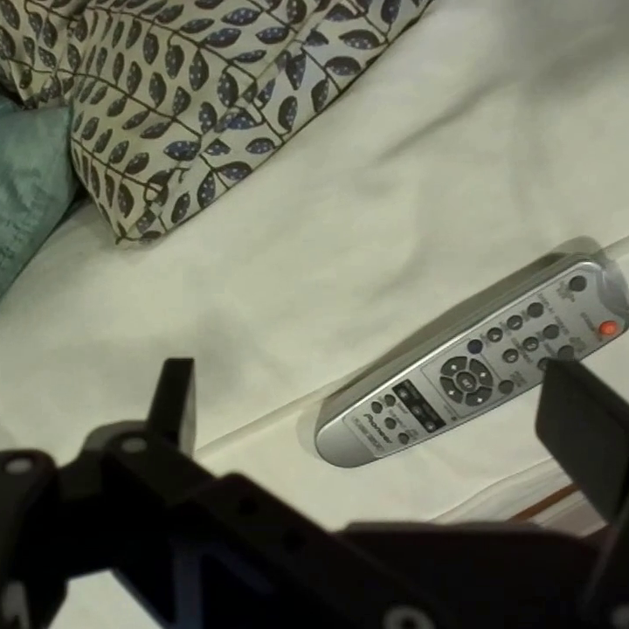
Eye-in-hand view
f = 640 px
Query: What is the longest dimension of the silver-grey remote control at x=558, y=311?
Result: I'd guess 16.8 cm.
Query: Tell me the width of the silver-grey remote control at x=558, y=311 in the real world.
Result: Something like 4.6 cm.
